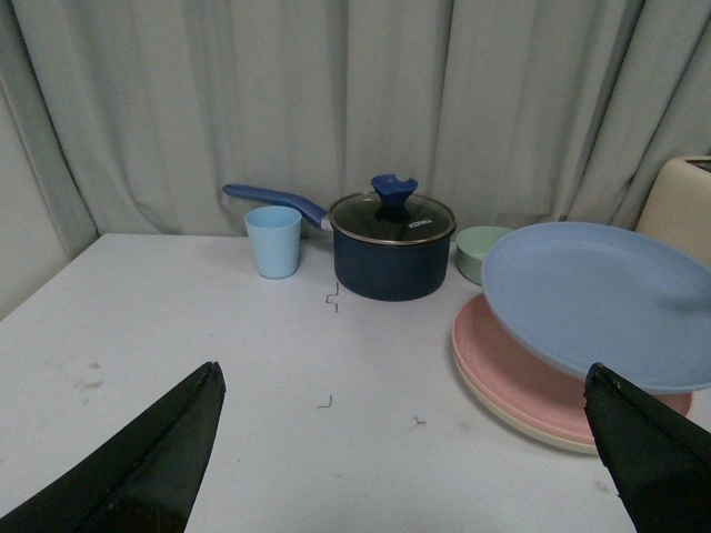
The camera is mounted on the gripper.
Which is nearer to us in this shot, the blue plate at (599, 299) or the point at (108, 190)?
Looks like the blue plate at (599, 299).
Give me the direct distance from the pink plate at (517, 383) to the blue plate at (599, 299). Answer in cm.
approx 11.9 centimeters
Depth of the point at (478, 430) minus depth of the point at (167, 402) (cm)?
31.7 centimeters behind.
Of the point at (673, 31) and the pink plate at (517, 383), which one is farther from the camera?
That's the point at (673, 31).
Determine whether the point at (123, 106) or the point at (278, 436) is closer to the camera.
The point at (278, 436), by the look of it.
